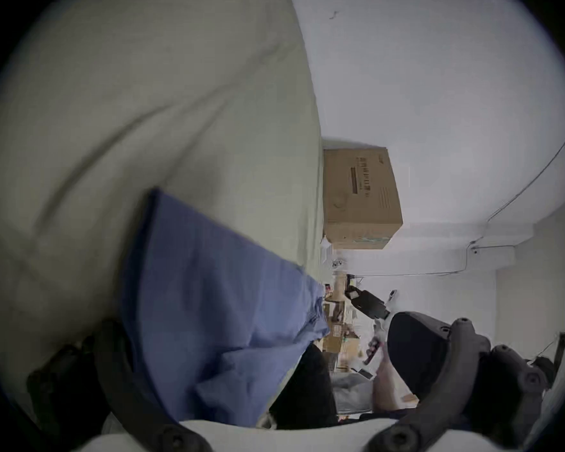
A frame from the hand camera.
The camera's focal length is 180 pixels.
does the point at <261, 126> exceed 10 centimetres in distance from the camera Yes
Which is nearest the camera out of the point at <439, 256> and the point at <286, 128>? The point at <286, 128>
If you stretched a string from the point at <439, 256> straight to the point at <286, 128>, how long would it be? ~408.3 centimetres
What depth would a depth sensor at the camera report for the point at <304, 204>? ~42.7 centimetres
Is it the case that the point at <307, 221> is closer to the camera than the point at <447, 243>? Yes
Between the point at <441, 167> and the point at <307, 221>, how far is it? ~149.0 centimetres
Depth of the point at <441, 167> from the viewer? ~109.1 centimetres
